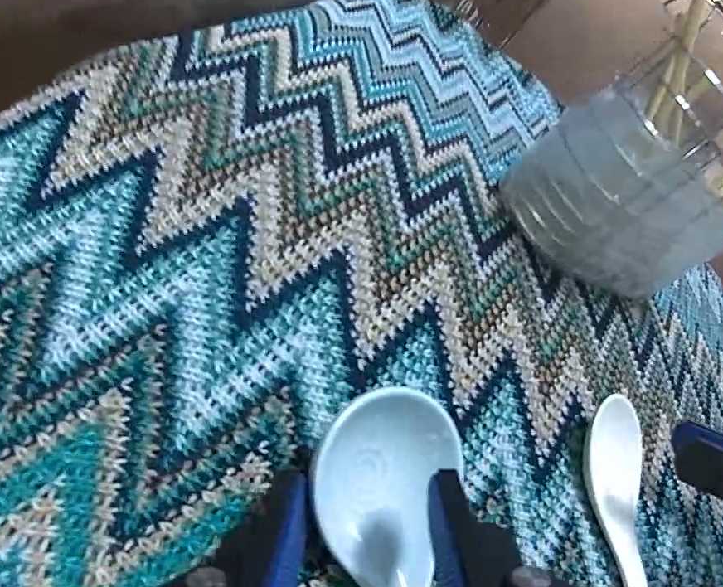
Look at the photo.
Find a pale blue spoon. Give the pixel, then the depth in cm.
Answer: 394,522, 12cm
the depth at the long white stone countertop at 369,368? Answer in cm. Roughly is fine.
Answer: Not in the image.
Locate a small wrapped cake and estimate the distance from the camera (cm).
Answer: Not visible.
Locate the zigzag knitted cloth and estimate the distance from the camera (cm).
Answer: 87,290, 13cm
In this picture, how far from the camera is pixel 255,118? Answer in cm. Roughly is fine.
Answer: 21cm.
